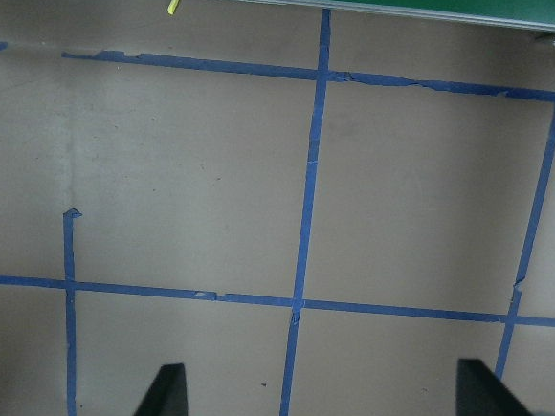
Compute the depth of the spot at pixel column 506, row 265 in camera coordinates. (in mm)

around 472 mm

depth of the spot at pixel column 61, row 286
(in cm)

around 48.4 cm

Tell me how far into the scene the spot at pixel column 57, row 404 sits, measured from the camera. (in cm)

around 51.7 cm

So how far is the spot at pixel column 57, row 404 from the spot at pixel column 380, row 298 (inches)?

around 15.4 in

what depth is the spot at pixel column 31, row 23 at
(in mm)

around 423 mm

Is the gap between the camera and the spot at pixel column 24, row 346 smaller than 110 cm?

yes

